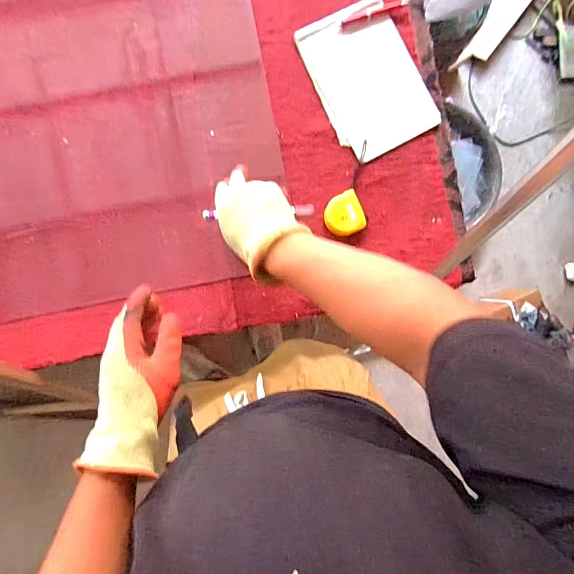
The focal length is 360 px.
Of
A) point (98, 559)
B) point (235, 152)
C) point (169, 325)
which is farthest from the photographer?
point (235, 152)

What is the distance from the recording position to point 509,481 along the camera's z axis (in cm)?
20.9

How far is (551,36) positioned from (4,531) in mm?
3226

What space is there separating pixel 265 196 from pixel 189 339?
1006mm

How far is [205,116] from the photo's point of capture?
0.644 meters

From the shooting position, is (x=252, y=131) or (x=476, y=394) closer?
(x=476, y=394)

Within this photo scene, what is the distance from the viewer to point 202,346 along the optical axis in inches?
55.49

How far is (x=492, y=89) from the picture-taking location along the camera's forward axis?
1.645m

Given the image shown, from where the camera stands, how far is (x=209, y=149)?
25.24 inches

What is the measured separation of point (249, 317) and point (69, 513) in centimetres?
36.0

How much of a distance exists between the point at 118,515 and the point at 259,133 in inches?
23.40

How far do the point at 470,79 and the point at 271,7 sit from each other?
1394 mm

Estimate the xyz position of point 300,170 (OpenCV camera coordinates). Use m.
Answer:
(0.024, -0.211, 0.650)

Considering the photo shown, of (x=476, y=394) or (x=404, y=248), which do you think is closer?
(x=476, y=394)

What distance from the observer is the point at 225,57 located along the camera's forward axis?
656 mm

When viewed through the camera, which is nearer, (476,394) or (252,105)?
(476,394)

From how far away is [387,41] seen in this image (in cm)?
65.7

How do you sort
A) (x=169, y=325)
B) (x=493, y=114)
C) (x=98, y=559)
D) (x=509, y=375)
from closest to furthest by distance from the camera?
(x=509, y=375) < (x=98, y=559) < (x=169, y=325) < (x=493, y=114)

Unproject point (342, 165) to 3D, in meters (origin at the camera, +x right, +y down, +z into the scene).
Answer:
(0.101, -0.222, 0.655)

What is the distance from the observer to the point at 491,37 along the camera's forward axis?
60.84 inches

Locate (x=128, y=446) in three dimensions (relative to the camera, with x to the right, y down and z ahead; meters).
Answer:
(-0.165, 0.166, 0.376)

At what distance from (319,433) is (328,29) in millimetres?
682

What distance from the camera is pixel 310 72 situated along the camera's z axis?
25.86 inches
